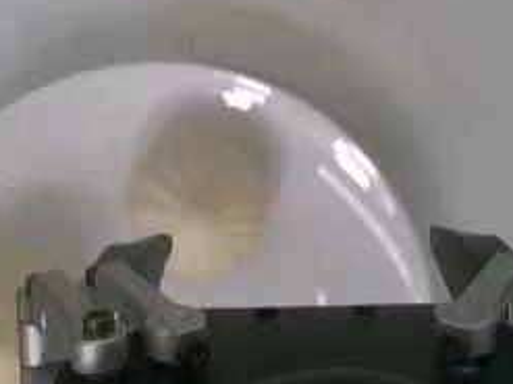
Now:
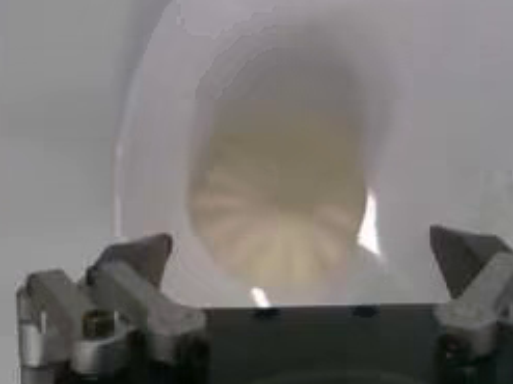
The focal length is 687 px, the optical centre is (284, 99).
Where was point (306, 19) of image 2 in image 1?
[53, 187]
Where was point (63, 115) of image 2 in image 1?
out of view
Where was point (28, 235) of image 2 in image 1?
out of view
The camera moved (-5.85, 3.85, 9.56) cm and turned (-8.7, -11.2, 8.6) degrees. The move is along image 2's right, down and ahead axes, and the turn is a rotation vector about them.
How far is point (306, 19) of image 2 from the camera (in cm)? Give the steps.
In image 1: (53, 187)
Lens distortion: small
Without the rotation = (53, 187) rotated by (8.7, 11.2, -8.6) degrees = (203, 103)
Disparity in x = 203 - 306 = -103 px
Pixels from centre = 203 - 284 = -81 px
Depth = (focal length × move right - pixels from centre × move ahead) / disparity = (687 × (-5.85) - (-81) × 9.56) / (-103) = (-4018.95 - (-774.36)) / (-103) = -3244.59 / (-103) = 31.5 cm
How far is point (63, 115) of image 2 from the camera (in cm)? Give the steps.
In image 1: out of view, so can't triangulate
Estimated depth ≈ 32.3 cm
